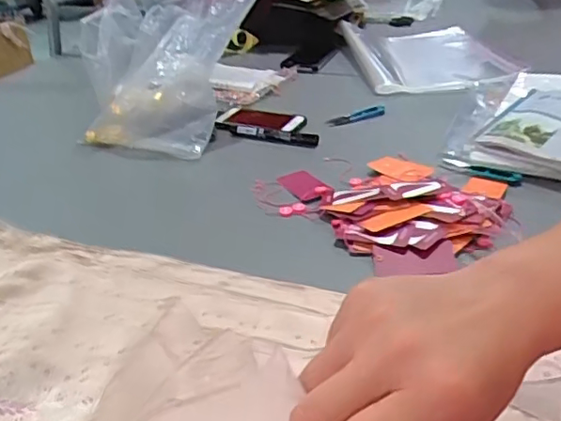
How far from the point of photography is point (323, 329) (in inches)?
19.06

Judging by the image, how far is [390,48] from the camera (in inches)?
47.60

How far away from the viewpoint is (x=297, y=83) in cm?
103.4

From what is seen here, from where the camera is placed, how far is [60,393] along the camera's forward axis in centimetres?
42.8

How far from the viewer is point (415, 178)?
68.6cm

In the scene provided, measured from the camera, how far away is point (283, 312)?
1.659 ft

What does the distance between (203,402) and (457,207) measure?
1.264ft

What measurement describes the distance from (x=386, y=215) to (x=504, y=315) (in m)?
0.35

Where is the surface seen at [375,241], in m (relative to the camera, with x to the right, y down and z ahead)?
(0.097, 0.031, 0.583)

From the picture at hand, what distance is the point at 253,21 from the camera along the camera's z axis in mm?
1163

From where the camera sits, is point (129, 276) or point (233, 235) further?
point (233, 235)

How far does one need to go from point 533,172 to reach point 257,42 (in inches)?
28.24

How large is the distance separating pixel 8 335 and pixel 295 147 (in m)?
0.46

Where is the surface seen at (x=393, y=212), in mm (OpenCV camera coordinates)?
(122, 3, 615)

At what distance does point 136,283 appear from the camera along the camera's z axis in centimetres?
54.8

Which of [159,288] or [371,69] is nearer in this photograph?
[159,288]

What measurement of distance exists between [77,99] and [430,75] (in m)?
0.68

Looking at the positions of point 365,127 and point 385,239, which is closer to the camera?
point 385,239

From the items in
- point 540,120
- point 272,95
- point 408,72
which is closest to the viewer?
point 540,120

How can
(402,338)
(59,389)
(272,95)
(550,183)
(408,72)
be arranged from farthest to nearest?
(408,72) → (272,95) → (550,183) → (59,389) → (402,338)

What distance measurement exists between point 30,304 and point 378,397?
385 mm

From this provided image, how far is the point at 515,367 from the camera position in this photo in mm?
263

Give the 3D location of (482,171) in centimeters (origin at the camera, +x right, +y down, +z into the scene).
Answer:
(25.3, -4.9, 70.9)
